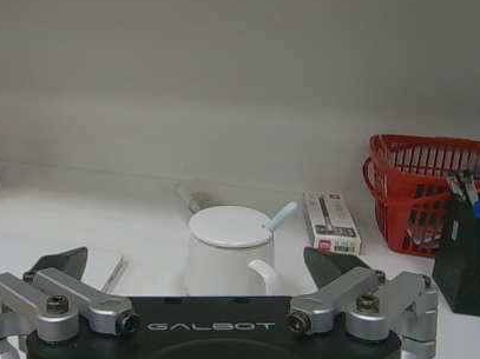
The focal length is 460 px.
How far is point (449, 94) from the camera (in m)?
0.66
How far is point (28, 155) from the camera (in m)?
0.86
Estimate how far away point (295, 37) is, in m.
0.69
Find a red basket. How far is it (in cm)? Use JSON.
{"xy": [400, 190], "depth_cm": 55.3}
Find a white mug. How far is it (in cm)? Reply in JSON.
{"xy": [230, 264], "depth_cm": 42.3}
